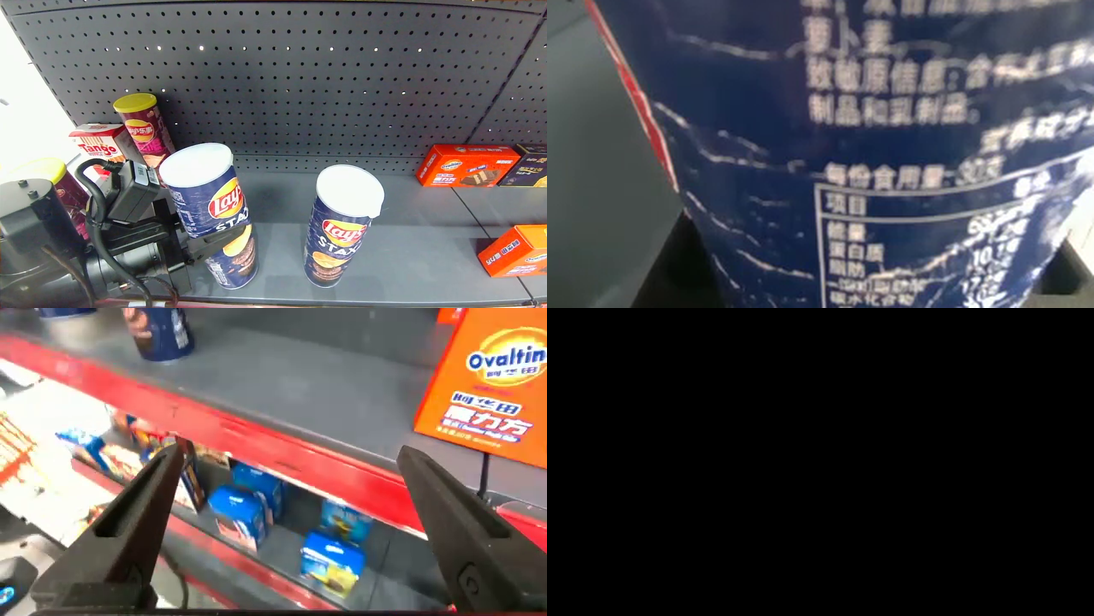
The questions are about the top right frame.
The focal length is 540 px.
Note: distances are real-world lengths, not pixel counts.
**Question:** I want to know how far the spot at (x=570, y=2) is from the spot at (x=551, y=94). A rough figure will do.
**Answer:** It's about 6 centimeters.

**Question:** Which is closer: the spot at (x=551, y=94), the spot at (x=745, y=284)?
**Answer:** The spot at (x=745, y=284) is closer to the camera.

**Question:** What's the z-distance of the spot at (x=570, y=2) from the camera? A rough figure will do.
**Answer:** 32 centimeters from the camera.

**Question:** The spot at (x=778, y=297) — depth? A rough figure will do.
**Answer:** It's 6 centimeters away.

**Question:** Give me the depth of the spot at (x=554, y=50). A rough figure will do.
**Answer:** Somewhere near 32 centimeters.

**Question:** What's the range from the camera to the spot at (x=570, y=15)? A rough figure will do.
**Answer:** 32 centimeters from the camera.

